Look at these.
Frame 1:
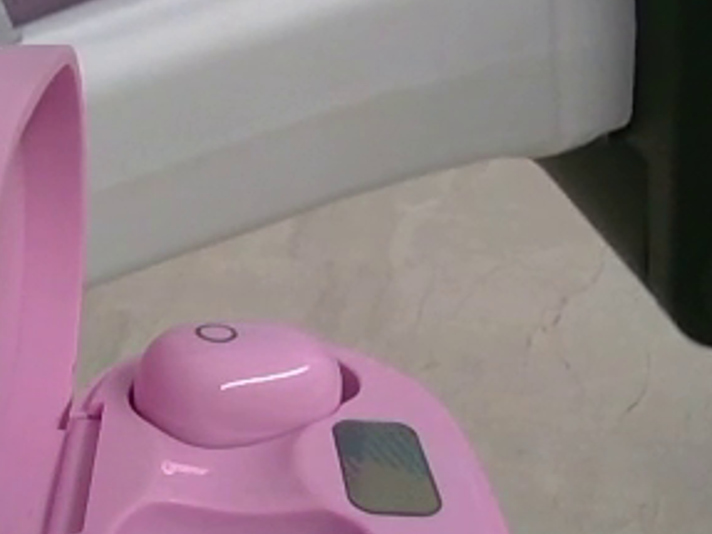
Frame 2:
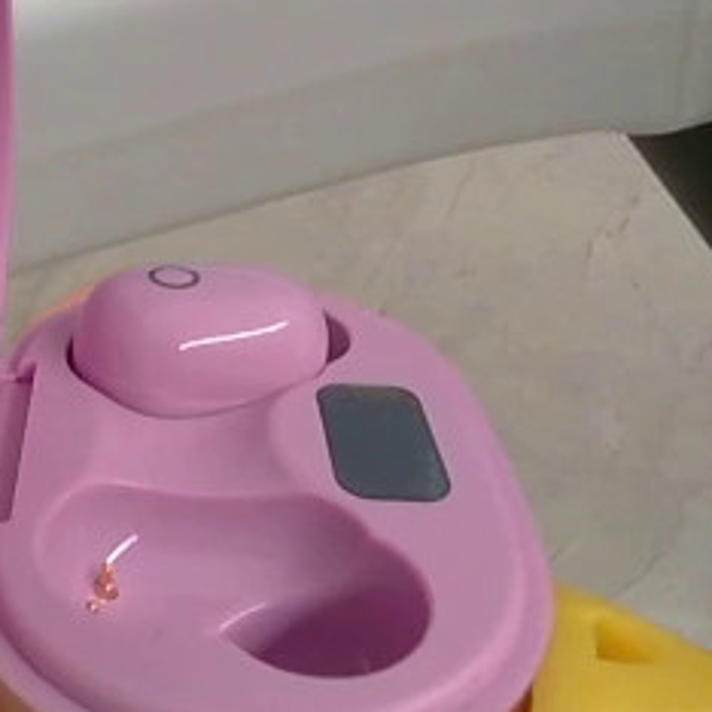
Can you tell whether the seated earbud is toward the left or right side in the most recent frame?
Left
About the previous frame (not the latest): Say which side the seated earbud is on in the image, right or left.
Left
